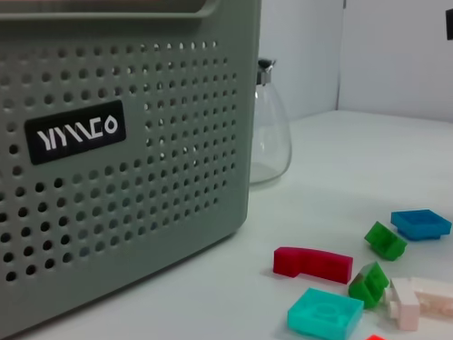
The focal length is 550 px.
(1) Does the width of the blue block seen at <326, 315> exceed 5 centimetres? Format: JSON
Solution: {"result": false}
